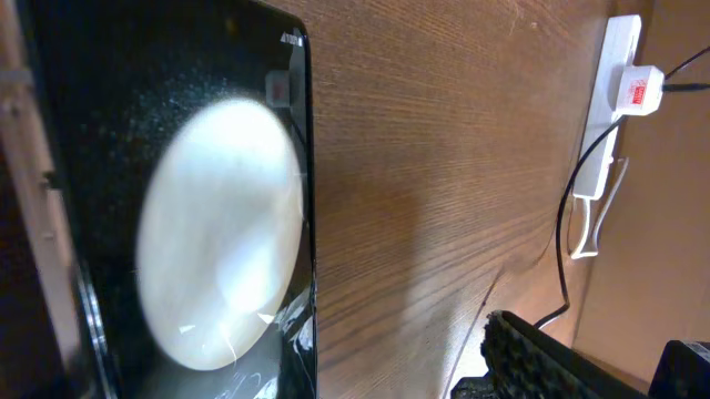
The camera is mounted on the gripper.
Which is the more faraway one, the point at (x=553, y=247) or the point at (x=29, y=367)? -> The point at (x=553, y=247).
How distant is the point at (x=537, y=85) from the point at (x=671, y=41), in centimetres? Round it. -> 54 cm.
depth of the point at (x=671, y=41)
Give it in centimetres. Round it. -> 59 cm.
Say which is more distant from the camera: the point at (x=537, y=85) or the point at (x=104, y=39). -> The point at (x=537, y=85).
